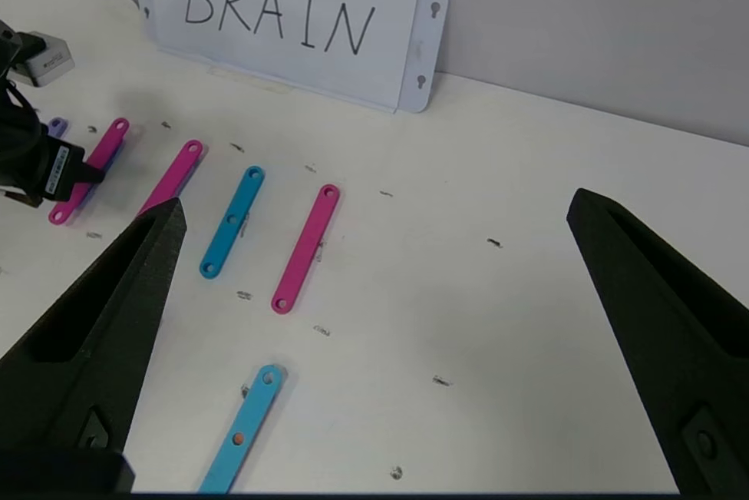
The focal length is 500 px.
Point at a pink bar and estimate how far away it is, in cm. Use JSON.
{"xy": [295, 274], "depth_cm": 43.7}
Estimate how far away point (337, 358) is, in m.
0.41
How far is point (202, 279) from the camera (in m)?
0.45
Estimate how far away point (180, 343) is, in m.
0.43
